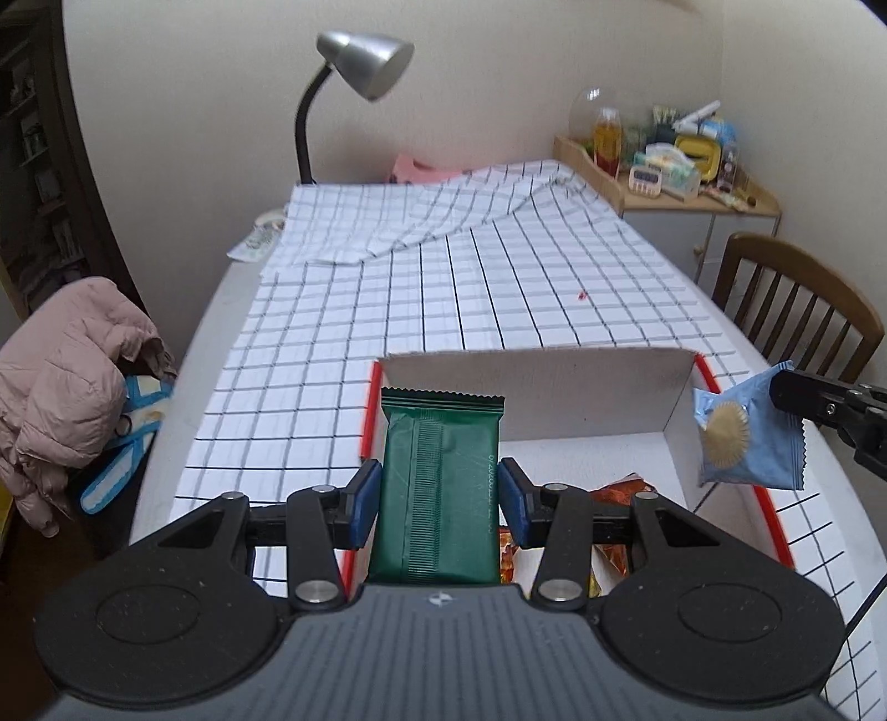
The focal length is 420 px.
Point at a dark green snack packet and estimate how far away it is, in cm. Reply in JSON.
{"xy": [440, 477], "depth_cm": 13.0}
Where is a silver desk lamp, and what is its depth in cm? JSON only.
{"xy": [360, 60], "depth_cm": 56.7}
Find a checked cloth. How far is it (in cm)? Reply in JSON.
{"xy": [471, 289], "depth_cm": 59.7}
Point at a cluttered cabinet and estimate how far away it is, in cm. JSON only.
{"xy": [665, 167], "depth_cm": 80.3}
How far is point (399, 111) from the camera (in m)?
0.871
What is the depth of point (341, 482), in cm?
37.1
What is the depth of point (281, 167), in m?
0.900
